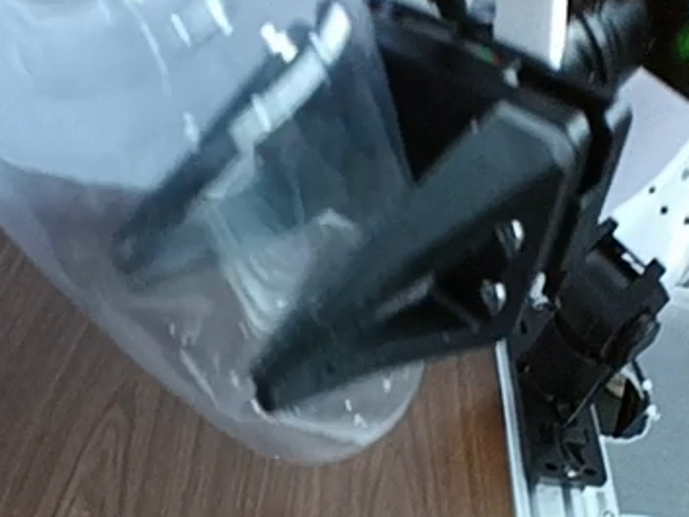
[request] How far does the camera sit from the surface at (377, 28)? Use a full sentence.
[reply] The distance between the camera and the surface at (377, 28) comes out to 16.1 cm.
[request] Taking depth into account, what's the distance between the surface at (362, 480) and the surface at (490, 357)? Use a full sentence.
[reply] The distance of the surface at (362, 480) from the surface at (490, 357) is about 17.6 cm.
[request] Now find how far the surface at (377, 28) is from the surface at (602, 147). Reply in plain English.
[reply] Straight-line distance, the surface at (602, 147) to the surface at (377, 28): 6.4 cm.
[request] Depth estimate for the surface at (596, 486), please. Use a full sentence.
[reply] Looking through the camera, the surface at (596, 486) is about 45.9 cm away.
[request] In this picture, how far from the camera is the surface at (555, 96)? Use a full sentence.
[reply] The surface at (555, 96) sits 14.8 cm from the camera.
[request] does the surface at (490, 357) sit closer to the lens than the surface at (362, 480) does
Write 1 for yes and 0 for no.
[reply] 0
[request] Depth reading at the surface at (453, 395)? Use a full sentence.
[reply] The surface at (453, 395) is at a depth of 49.6 cm.
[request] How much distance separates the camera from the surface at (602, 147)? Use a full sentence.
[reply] The z-distance from the camera to the surface at (602, 147) is 14.5 cm.
